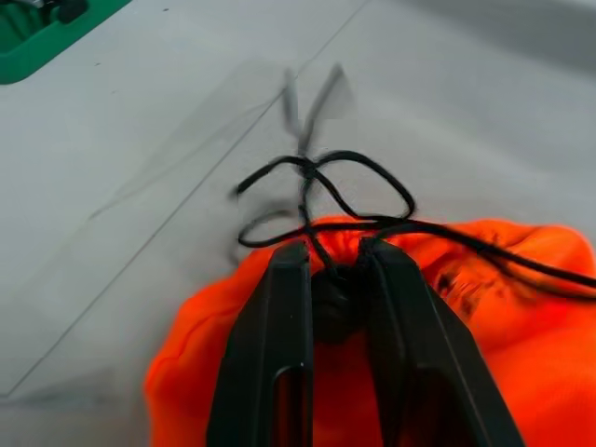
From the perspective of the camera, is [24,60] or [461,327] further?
[24,60]

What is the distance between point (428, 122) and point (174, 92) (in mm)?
118

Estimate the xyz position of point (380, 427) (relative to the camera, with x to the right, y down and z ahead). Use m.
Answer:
(0.016, 0.040, 0.071)

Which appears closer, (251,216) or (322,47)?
(251,216)

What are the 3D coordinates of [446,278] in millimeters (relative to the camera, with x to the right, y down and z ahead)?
(41, 15, 101)

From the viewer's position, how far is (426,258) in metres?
0.107

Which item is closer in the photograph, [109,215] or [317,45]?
[109,215]

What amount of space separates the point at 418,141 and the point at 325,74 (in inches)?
2.34

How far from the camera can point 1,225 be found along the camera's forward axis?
13.5 cm

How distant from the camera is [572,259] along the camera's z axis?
10.5cm

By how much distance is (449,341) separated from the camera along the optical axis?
6.3 cm

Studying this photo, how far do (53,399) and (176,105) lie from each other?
125mm

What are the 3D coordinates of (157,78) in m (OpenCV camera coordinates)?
(-0.069, -0.072, 0.179)

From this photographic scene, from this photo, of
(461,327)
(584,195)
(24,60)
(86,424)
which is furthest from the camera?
(24,60)

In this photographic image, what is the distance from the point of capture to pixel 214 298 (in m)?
0.112

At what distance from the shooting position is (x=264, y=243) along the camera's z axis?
0.128 metres

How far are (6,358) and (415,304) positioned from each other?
12.1 centimetres

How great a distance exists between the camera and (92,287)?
4.79 inches

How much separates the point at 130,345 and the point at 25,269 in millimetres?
51

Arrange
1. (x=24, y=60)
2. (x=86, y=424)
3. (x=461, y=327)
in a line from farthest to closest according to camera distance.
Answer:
1. (x=24, y=60)
2. (x=86, y=424)
3. (x=461, y=327)

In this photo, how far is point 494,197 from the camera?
0.131m

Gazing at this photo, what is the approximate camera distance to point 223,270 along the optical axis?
12.4cm

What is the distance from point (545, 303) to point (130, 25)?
0.766 ft
